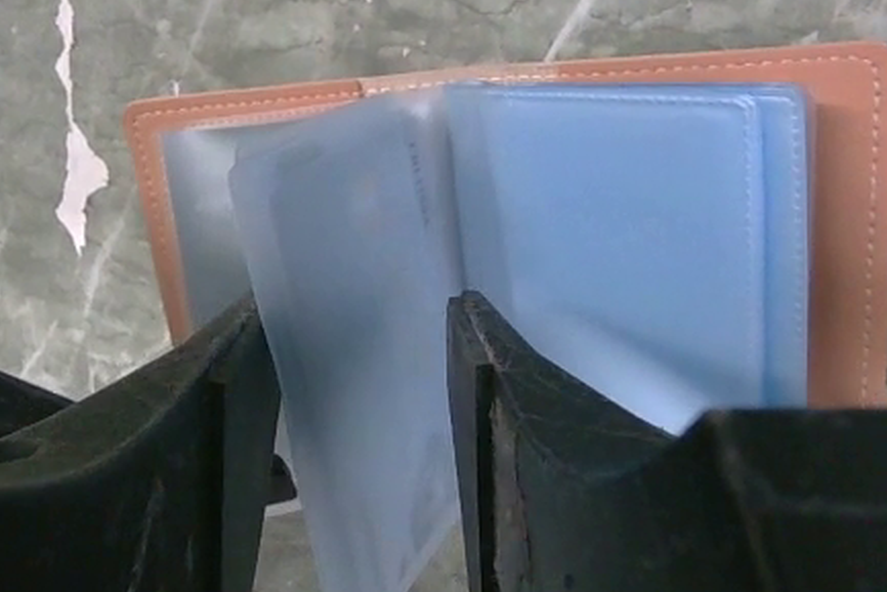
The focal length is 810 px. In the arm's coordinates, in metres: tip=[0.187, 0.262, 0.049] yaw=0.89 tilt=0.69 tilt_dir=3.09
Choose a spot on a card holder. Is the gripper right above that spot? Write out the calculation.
Card holder: pixel (343, 193)
Spot straight below the gripper: (435, 249)
Gap right in the image ≈ -0.011 m
Gap up in the image ≈ 0.017 m
Image right, in the arm's axes = (cos(yaw), sin(yaw)) = (cos(0.89), sin(0.89)) = (0.629, 0.777)
Image up, in the arm's axes = (-sin(yaw), cos(yaw)) = (-0.777, 0.629)
Move = gap right · image right + gap up · image up = -0.011 · (0.629, 0.777) + 0.017 · (-0.777, 0.629) = (-0.020, 0.002) m
New position = tip + move = (0.187, 0.262) + (-0.020, 0.002) = (0.167, 0.264) m
Distance to move = √((-0.020)² + 0.002²) = 0.02010 m
Lined up (within 0.02 m)? 0.02010 ≥ 0.02, so no
